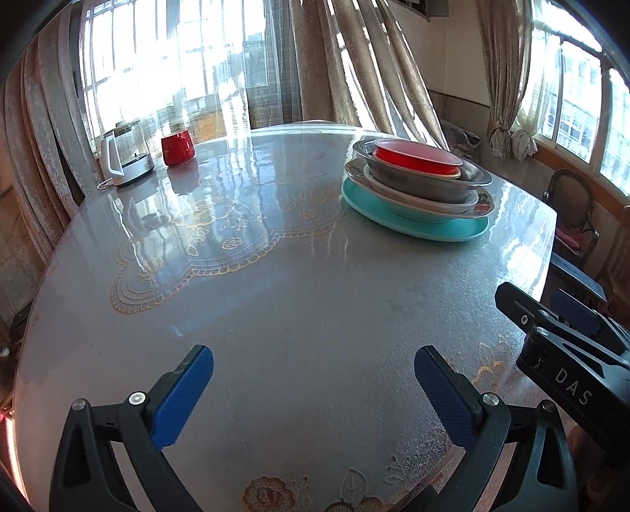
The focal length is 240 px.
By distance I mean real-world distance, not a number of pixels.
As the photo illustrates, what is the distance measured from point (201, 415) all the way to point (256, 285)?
11.1cm

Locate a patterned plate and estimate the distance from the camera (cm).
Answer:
[482,205], 23.0 cm

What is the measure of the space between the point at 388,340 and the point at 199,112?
3.878 feet

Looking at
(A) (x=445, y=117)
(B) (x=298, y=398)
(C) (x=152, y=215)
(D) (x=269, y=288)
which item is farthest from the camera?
(A) (x=445, y=117)

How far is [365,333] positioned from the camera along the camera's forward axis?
0.158m

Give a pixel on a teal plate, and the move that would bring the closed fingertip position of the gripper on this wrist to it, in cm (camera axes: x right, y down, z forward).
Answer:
(445, 229), offset (14.2, -8.3, 9.8)

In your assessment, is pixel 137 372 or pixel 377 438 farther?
pixel 137 372

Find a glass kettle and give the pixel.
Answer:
[126,158]

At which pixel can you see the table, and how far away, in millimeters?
[276, 295], 186 millimeters

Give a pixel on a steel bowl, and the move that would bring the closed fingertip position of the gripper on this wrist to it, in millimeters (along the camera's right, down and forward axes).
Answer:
(417, 181), offset (109, -131, 91)

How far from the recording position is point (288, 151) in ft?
1.621

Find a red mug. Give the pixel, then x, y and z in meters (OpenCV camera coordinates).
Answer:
[177, 147], at (-0.343, -0.324, 0.482)

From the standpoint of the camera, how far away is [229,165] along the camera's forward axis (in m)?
0.445

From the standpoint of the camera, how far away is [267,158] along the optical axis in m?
0.455

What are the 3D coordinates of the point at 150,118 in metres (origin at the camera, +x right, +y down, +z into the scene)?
(-0.681, -0.656, 0.684)

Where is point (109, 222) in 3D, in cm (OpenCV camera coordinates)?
(-37.0, -9.5, 31.6)

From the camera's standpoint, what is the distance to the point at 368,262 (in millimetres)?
211

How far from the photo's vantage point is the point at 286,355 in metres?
0.149

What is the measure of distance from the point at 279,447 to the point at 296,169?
15.58 inches

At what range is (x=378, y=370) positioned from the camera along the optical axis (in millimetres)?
138

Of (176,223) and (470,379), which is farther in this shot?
(176,223)

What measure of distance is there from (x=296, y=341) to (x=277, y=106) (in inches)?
48.34

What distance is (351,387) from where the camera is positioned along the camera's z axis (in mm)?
132
